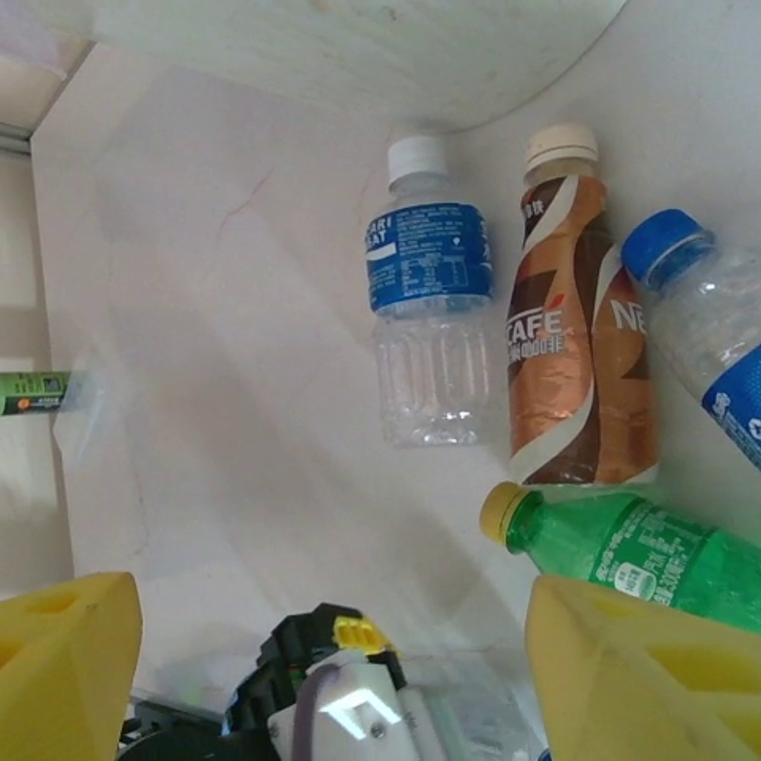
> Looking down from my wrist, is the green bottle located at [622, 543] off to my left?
no
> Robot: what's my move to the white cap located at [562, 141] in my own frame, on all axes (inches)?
right 4.1 inches, up 1.7 inches, forward 9.0 inches
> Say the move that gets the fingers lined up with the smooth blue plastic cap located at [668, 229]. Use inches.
right 5.2 inches, up 0.6 inches
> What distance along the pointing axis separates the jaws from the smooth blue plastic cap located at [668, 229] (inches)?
7.0 inches
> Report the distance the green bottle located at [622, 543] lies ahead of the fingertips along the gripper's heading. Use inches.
4.7 inches
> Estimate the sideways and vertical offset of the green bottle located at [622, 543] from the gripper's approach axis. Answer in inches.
right 4.4 inches, down 3.6 inches
